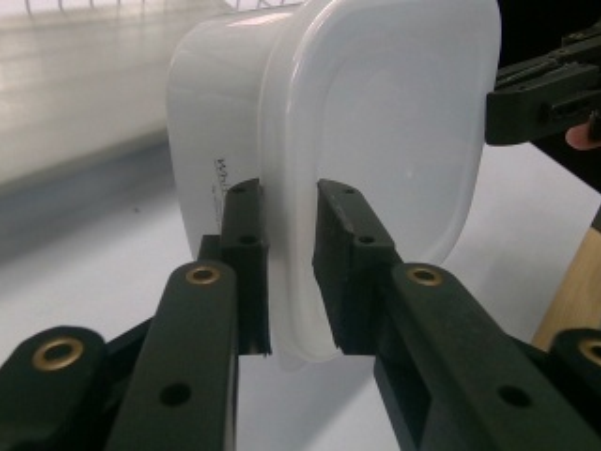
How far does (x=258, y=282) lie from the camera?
0.08 m

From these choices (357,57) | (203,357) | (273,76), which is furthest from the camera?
(357,57)

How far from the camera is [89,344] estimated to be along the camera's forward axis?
59 mm

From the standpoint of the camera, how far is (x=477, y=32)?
0.530 feet

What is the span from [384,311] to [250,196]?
44 millimetres

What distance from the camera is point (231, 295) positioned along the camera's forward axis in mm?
69

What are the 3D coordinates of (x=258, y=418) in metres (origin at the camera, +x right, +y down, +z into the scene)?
(-0.020, 0.091, 0.190)

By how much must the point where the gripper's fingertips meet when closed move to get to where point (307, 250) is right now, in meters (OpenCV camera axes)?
(0.002, 0.005, 0.009)

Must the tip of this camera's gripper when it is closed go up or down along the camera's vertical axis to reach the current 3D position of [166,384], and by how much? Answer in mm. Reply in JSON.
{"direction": "down", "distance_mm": 18}

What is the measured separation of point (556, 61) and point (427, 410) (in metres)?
0.18

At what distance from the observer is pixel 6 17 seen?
27.7 centimetres

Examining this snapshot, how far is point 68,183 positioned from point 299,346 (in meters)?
0.17

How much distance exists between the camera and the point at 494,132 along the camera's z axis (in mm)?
188

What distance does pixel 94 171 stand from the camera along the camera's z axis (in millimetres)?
241

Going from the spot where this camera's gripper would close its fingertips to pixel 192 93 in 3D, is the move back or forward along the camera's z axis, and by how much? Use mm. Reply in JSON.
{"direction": "forward", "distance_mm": 21}

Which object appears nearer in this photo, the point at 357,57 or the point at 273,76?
the point at 273,76

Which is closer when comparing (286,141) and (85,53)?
(286,141)

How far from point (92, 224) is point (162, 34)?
0.20 m

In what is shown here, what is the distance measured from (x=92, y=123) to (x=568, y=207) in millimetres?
427

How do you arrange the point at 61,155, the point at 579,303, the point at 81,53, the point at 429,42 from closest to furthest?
the point at 429,42, the point at 61,155, the point at 81,53, the point at 579,303

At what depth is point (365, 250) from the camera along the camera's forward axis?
8.3cm

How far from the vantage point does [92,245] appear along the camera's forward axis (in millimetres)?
212

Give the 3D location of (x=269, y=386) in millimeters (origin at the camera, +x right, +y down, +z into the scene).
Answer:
(-16, 80, 202)

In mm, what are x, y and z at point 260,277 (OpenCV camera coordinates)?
(-8, 11, 83)

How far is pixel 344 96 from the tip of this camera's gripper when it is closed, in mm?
53

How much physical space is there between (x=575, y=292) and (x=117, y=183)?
1.184 feet
